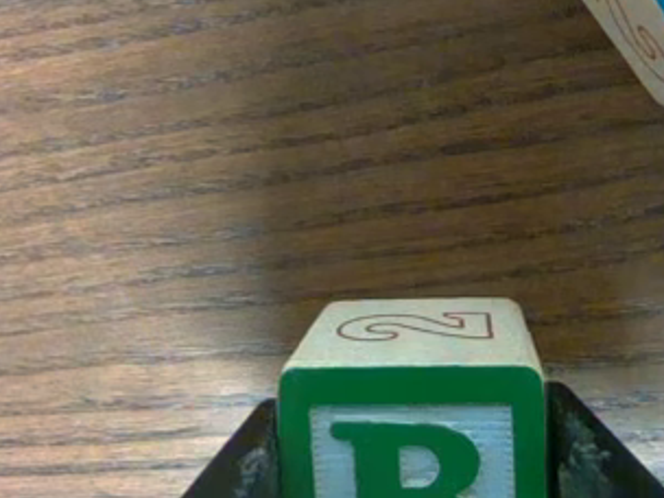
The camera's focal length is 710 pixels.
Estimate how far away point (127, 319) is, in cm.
11.5
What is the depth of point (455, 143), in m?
0.105
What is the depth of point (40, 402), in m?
0.119
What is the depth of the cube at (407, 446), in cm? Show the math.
Physical size ~ 2.9 cm
Edge pixels: (280, 446), (544, 446)
Apparent size = 544 - 280 = 264 px
Distance = focal length * physical size / apparent size = 710 * 2.9 / 264 = 7.8 cm
